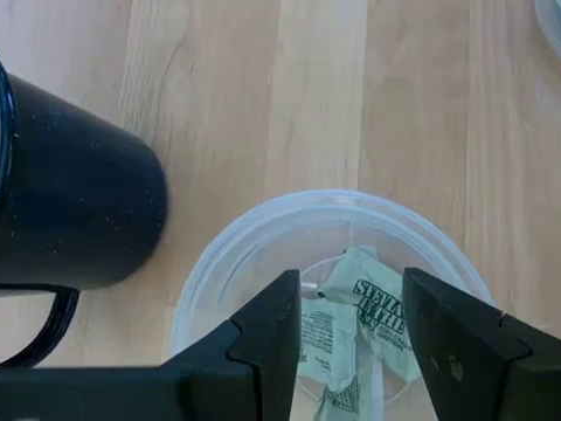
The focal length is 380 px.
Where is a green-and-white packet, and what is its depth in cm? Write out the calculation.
Position in the image: (327, 317)
Edge pixels: (325, 384), (330, 301)
Apparent size = √((330 - 325)² + (384 - 301)²) = 83 px
Actual size ≈ 3.2 cm
Depth = focal length · actual size / apparent size = 380 · 3.2 / 83 = 14.7 cm
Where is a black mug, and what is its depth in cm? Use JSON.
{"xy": [52, 205], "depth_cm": 13.3}
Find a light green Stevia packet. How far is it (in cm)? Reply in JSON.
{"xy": [364, 284], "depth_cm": 16.0}
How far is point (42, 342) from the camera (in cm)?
17.7
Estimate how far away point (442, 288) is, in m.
0.090
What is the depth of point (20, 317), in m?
0.215
